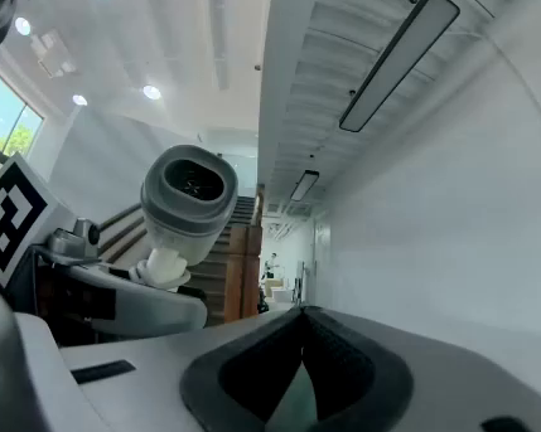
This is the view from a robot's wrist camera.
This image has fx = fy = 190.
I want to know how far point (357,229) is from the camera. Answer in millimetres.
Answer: Looking through the camera, point (357,229) is about 2361 mm away.
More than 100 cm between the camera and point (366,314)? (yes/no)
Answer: yes
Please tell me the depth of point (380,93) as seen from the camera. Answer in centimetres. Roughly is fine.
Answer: The distance from the camera to point (380,93) is 106 cm.
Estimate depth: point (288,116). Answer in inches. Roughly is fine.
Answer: Point (288,116) sits 78 in from the camera.
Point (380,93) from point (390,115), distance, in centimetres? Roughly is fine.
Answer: The direct distance between point (380,93) and point (390,115) works out to 78 cm.
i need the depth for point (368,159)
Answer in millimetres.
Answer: The camera sees point (368,159) at a depth of 2187 mm.
